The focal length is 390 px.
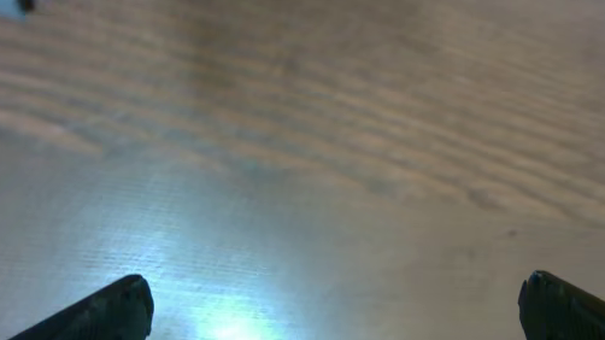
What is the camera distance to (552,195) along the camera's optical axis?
299 millimetres

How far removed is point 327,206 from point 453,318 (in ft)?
0.45

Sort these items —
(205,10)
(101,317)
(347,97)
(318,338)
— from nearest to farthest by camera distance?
(101,317), (205,10), (347,97), (318,338)

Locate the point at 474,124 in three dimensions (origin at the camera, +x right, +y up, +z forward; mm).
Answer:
(126, 33, 276)

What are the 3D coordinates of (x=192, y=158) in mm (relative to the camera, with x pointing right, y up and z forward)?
(-66, 7, 242)

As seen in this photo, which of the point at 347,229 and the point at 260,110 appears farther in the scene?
the point at 347,229

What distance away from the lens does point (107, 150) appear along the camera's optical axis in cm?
23.3

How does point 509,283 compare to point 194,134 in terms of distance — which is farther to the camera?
point 509,283

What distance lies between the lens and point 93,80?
0.741 ft

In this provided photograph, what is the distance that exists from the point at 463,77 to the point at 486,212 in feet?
0.34

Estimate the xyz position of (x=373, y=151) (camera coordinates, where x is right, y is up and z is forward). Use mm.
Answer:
(48, 13, 264)

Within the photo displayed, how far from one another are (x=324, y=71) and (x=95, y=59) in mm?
131

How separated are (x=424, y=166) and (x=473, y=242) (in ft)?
0.24

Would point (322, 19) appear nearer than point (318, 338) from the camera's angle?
Yes

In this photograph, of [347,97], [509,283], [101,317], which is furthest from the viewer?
[509,283]

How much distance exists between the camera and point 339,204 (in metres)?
0.26

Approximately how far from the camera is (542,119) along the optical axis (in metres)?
0.29

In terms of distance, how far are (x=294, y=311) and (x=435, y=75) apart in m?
0.19

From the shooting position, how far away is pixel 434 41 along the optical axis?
0.856ft

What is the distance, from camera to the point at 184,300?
0.25m

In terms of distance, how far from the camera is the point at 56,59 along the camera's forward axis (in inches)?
8.70

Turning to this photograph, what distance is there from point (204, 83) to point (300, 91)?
5.8 cm

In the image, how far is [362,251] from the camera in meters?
0.27
